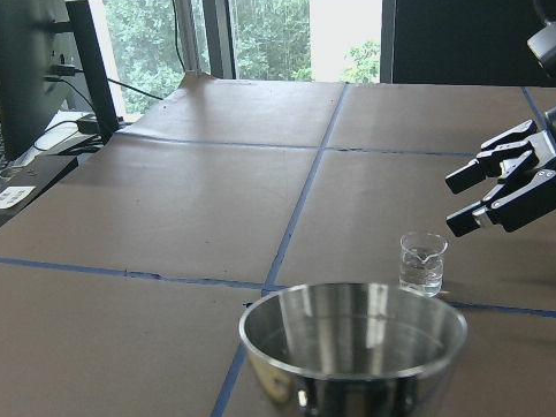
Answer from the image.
depth of the spot at pixel 281,213:
757 mm
depth of the spot at pixel 295,212:
759 mm
depth of the spot at pixel 23,323:
583 mm
depth of the spot at pixel 2,5:
801 mm
